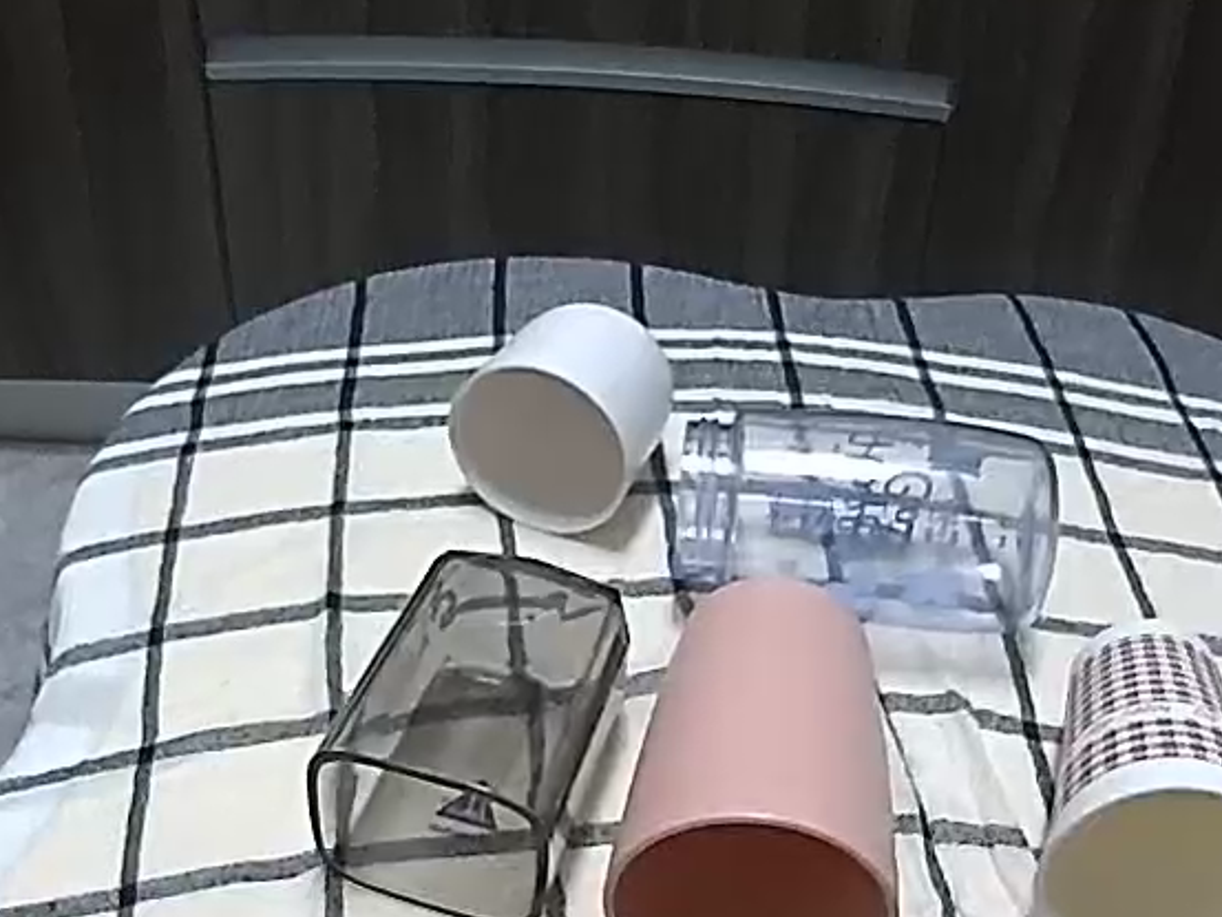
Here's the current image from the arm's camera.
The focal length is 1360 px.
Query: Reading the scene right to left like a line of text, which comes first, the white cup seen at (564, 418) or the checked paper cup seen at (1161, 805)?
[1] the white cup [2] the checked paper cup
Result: [2] the checked paper cup
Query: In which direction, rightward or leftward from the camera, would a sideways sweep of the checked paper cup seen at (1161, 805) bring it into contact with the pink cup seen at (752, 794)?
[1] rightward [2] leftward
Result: [2] leftward
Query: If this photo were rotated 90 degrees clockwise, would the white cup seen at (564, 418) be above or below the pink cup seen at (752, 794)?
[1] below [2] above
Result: [2] above
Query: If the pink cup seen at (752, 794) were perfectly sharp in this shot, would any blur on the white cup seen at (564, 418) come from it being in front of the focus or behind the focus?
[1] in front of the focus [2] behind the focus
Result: [2] behind the focus
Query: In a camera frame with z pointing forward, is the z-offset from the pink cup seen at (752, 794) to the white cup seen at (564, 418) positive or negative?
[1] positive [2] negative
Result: [1] positive
